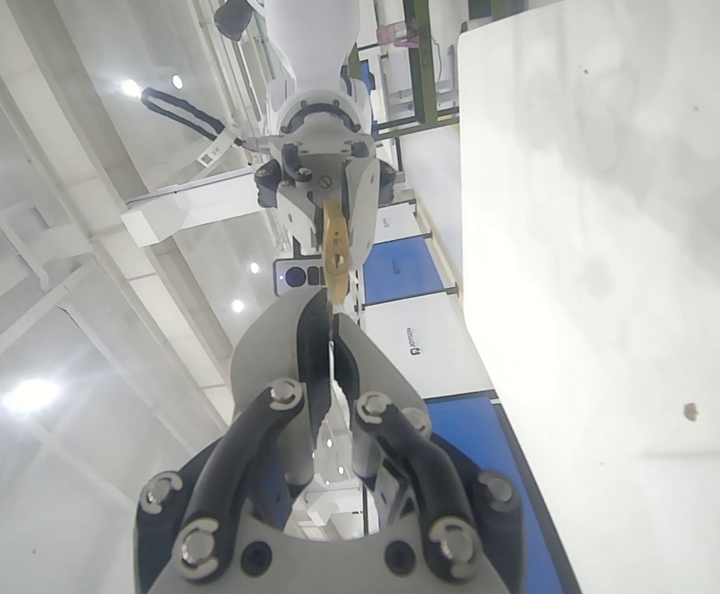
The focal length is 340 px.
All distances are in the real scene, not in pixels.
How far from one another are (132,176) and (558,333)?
4.631 metres

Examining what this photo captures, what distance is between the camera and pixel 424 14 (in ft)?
4.795

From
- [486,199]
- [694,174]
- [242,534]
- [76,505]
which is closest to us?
[242,534]

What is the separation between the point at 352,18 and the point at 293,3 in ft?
0.161

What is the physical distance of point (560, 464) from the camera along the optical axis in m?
0.426

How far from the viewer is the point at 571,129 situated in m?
0.311

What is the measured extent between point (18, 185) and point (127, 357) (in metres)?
1.893

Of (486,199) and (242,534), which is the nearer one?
(242,534)

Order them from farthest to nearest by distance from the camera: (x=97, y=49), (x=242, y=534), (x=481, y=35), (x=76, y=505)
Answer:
1. (x=97, y=49)
2. (x=76, y=505)
3. (x=481, y=35)
4. (x=242, y=534)

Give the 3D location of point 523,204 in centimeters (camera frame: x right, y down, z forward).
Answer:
(20.2, -11.5, 43.6)

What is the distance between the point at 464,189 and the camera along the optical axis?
67.5 centimetres

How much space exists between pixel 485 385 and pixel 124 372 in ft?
11.630

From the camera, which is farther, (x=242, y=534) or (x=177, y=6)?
(x=177, y=6)

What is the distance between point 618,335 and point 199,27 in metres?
5.570

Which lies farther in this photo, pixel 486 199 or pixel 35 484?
pixel 35 484

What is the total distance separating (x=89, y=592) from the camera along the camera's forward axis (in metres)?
2.593

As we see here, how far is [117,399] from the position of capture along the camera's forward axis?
3.218 metres

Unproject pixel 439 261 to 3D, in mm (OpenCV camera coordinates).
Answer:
(978, -432, 4282)

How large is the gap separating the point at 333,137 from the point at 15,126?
4.254m

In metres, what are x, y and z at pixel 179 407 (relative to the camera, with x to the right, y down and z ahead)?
(-2.235, 1.363, 3.977)

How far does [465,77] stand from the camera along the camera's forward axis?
1.857 ft

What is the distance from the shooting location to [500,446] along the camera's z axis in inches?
88.27

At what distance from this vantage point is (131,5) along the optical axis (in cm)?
358.8
